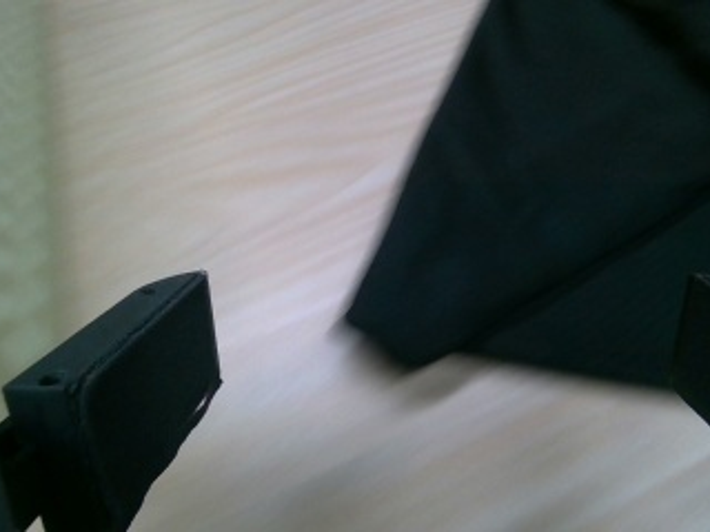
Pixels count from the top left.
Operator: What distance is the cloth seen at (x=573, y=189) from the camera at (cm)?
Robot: 16.1
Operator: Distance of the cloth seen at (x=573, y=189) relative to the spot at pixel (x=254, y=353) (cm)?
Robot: 11.9
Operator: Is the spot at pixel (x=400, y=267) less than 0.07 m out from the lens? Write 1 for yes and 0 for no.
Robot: 0
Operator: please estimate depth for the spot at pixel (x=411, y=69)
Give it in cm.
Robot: 21.1
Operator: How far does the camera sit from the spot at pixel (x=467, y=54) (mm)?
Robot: 212
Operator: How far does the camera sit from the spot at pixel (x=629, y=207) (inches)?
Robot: 6.0
